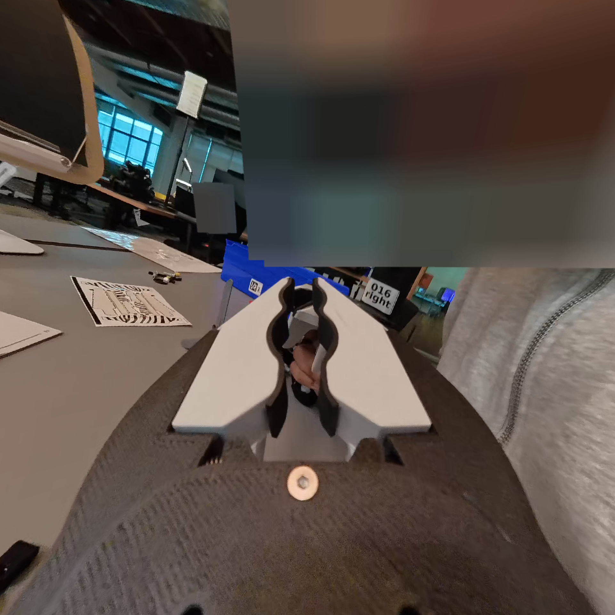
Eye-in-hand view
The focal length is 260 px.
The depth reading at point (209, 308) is 0.445 m.
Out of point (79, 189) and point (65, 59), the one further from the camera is point (79, 189).
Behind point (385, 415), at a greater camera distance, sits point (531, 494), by 0.077 m.
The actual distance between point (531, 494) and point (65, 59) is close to 0.677 m.
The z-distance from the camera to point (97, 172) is 0.408 m.
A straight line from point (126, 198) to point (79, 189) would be 3.625 m long.
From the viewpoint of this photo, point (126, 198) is 2.049 m away.
